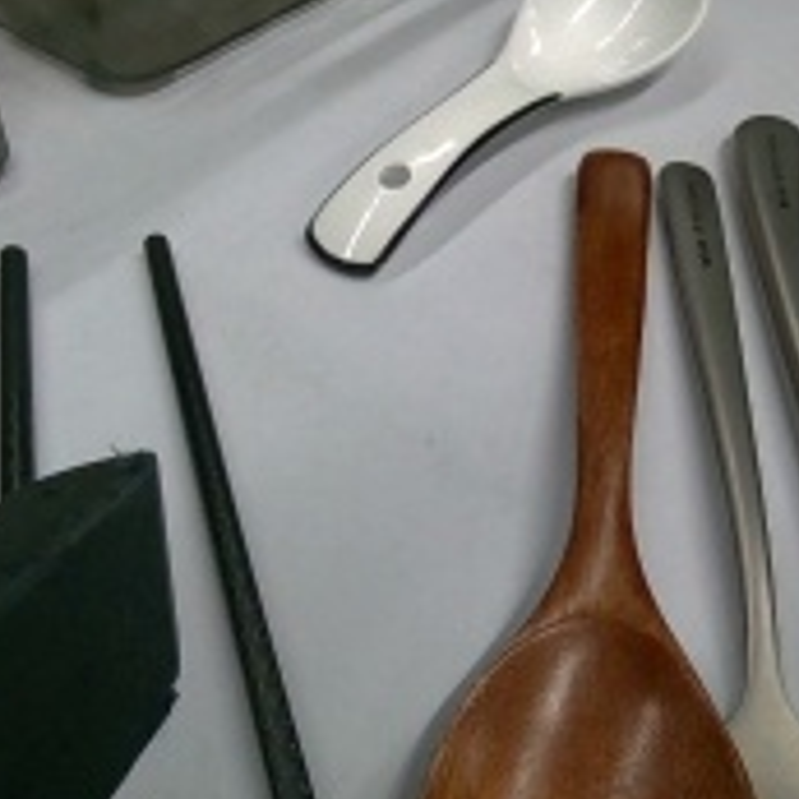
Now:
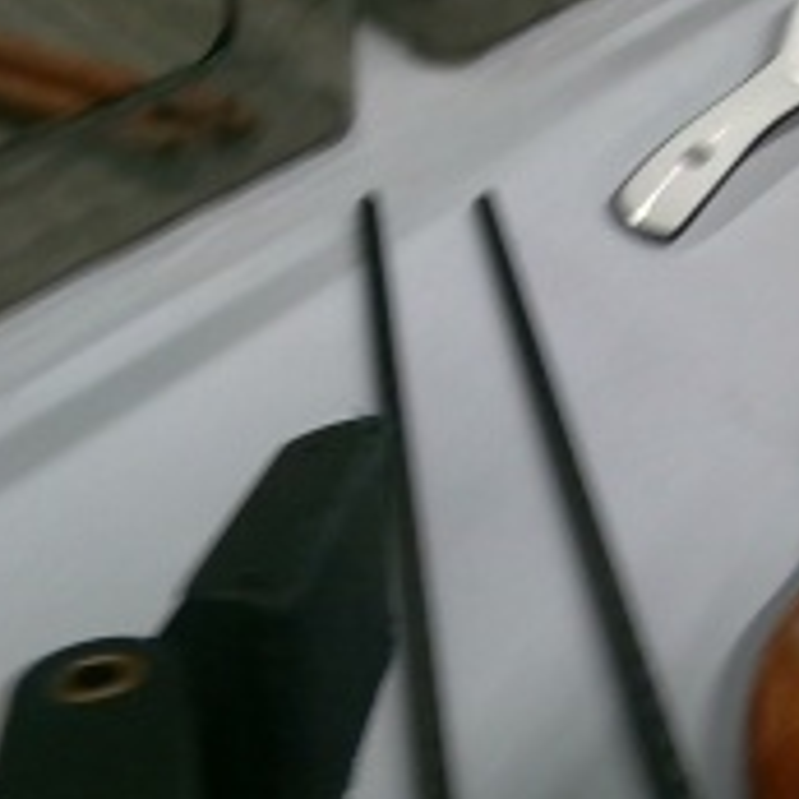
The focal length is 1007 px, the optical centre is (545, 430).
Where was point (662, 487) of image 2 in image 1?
[344, 556]
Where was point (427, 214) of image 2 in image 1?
[91, 262]
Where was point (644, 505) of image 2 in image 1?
[321, 580]
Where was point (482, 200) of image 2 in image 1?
[150, 243]
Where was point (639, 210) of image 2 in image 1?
[343, 239]
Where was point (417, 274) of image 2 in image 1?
[72, 333]
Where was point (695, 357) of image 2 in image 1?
[393, 402]
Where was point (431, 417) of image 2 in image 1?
hidden
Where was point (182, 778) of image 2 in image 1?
on the gripper
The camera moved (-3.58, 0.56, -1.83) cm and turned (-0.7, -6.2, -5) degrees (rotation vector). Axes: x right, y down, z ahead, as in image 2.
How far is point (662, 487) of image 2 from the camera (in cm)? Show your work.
Match in image 1: (344, 556)
Lens distortion: small
Corrected for the turn = (344, 556) rotated by (0.7, 6.2, 5) degrees = (446, 529)
Parallax in x = 446 - 662 = -216 px
Pixels from centre = 446 - 545 = -99 px
Depth = (focal length * move right - pixels from centre * move ahead) / parallax = (1007 * (-3.58) - (-99) * (-1.83)) / (-216) = (-3605.06 - 181.17) / (-216) = -3786.23 / (-216) = 17.5 cm
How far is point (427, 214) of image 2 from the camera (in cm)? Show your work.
Match in image 1: (91, 262)
Lens distortion: small
Corrected for the turn = (91, 262) rotated by (0.7, 6.2, 5) degrees = (231, 224)
Parallax in x = 231 - 427 = -196 px
Pixels from centre = 231 - 545 = -314 px
Depth = (focal length * move right - pixels from centre * move ahead) / parallax = (1007 * (-3.58) - (-314) * (-1.83)) / (-196) = (-3605.06 - 574.62) / (-196) = -4179.68 / (-196) = 21.3 cm
